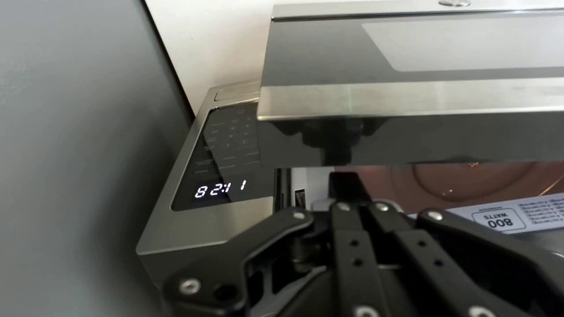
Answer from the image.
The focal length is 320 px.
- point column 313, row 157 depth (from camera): 17.2 cm
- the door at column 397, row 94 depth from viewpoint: 17.3 cm
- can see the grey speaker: No
